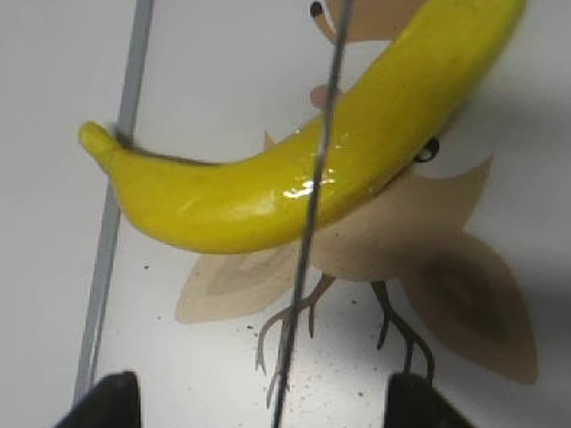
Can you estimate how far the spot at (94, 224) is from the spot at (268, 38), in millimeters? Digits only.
108
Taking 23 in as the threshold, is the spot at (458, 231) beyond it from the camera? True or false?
False
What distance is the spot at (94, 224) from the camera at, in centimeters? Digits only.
30.4
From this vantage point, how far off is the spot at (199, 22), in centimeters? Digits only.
30.1
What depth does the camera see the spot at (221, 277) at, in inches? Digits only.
11.3
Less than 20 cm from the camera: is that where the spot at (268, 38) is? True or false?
False
